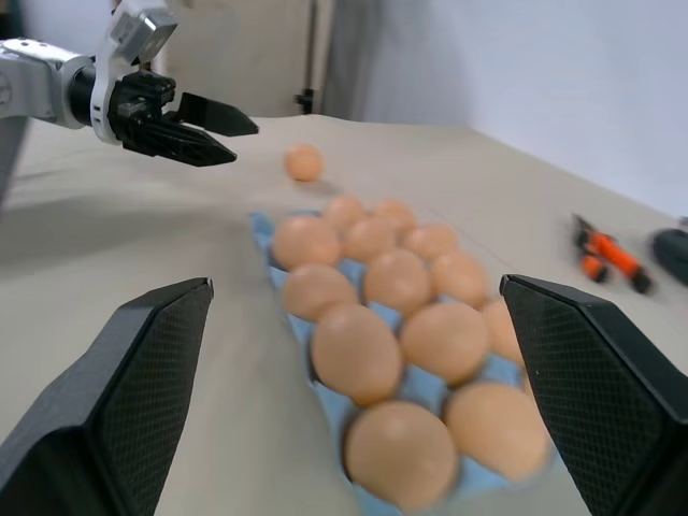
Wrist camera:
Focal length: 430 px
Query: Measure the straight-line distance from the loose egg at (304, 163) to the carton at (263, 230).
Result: Approximately 0.17 m.
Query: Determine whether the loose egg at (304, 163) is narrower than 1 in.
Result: Nope.
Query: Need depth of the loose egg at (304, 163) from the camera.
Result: Roughly 0.47 m from the viewpoint.
